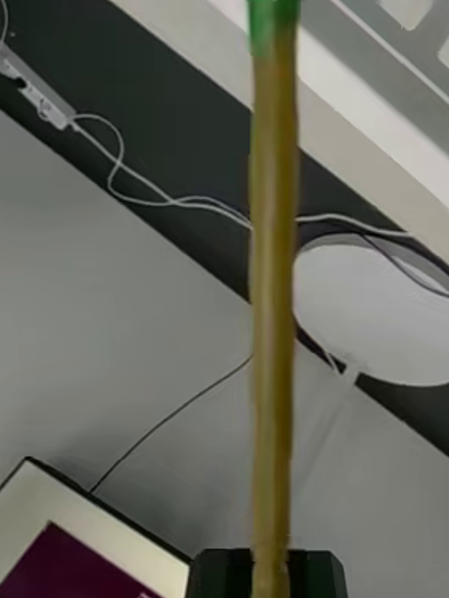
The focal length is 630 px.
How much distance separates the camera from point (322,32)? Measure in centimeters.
Around 18 cm.
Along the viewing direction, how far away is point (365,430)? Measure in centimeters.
Depth: 195 cm.
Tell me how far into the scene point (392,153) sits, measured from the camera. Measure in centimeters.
Point (392,153) sits about 20 cm away.
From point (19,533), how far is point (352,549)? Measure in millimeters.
Somewhere around 917 mm.
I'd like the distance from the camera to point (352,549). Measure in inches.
It's 71 in away.
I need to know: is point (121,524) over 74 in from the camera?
no
